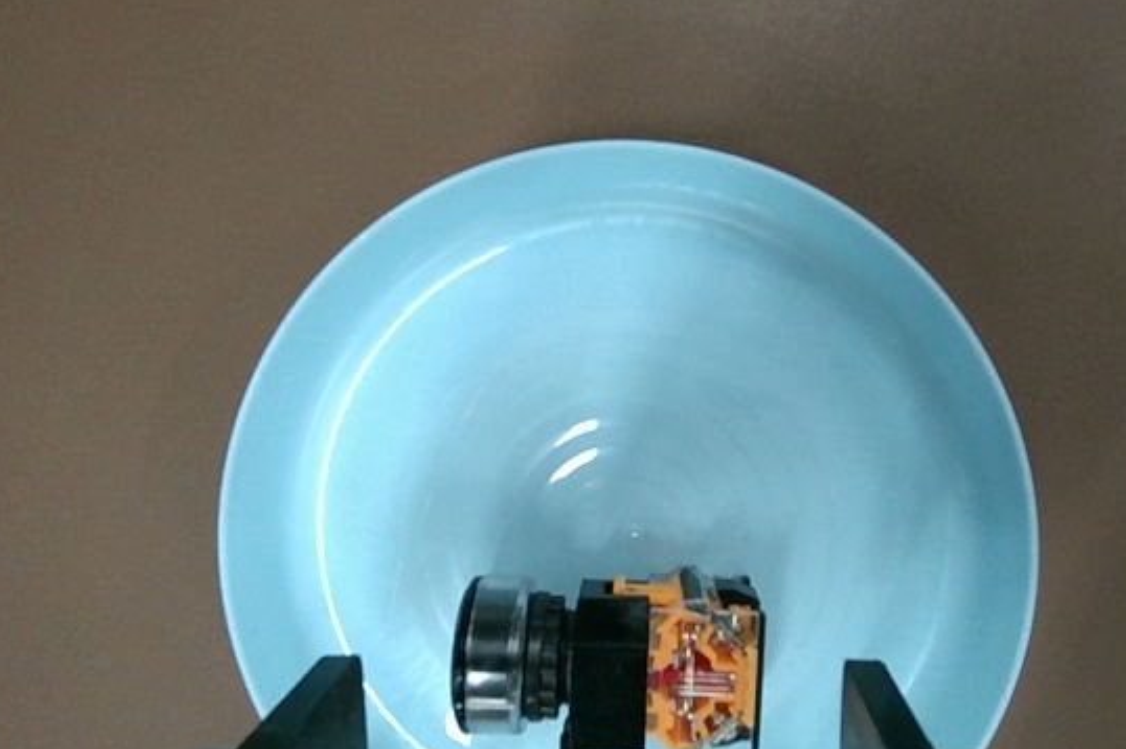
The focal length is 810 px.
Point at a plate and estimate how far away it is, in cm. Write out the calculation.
Location: (607, 348)
Edges: (220, 515), (1037, 515)
Size in pixels = 1037 − 220 = 817 px
Real size ≈ 18.4 cm
Distance from the camera = focal length × real size ÷ size in pixels = 810 × 18.4 ÷ 817 = 18.2 cm
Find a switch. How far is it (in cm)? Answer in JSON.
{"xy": [626, 672], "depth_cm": 17.1}
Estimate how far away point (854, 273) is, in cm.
18.5
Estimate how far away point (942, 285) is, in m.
0.196
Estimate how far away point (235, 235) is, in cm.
20.1
